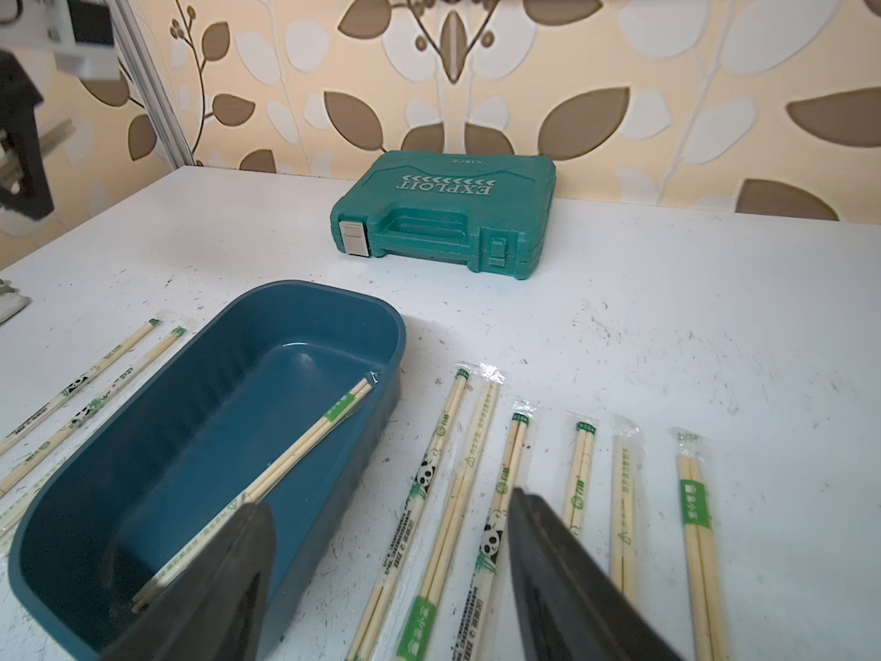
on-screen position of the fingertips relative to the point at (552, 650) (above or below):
above
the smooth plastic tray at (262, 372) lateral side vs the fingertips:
left
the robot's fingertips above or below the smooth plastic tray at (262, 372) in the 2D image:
below
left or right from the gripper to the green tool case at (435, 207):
right
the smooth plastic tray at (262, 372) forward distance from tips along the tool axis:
23.9 cm
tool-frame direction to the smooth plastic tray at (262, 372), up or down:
down
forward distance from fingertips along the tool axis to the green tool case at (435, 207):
38.6 cm
